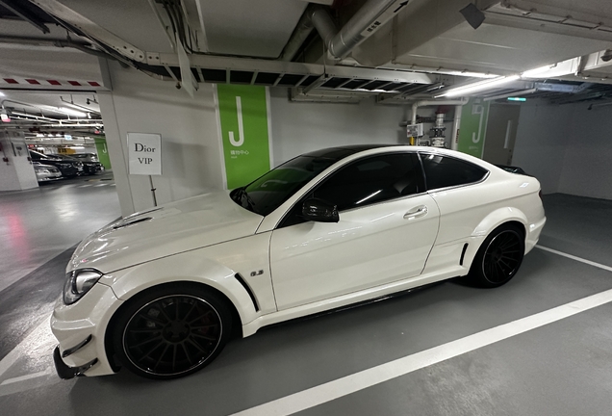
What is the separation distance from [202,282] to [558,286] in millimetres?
3275

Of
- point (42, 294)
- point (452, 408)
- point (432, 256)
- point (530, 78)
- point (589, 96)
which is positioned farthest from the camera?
point (589, 96)

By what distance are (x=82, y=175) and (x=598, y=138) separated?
908 inches

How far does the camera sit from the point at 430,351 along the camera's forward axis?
1.72 meters

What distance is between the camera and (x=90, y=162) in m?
16.5

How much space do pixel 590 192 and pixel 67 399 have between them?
977 centimetres

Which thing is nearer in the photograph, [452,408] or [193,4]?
[452,408]

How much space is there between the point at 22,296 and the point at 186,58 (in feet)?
9.68

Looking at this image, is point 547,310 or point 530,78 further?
point 530,78

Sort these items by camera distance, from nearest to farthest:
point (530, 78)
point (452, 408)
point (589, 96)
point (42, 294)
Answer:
point (452, 408) → point (42, 294) → point (530, 78) → point (589, 96)

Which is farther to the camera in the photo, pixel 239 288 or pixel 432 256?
pixel 432 256

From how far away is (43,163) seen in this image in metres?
12.7

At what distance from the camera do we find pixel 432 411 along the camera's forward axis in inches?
52.9

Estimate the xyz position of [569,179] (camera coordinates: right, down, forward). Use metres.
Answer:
(6.90, -0.74, 6.43)

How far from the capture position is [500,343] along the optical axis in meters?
1.77

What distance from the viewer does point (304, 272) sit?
1669 mm

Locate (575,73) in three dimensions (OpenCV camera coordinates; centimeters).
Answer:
(333, -165, 303)

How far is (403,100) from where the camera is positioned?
5.00 meters

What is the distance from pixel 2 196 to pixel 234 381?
12.3 meters

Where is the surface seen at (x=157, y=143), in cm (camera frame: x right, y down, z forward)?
(-206, -90, 339)

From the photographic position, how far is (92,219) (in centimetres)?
530

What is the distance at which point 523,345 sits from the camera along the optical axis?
1742 millimetres

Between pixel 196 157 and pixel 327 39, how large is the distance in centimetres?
291
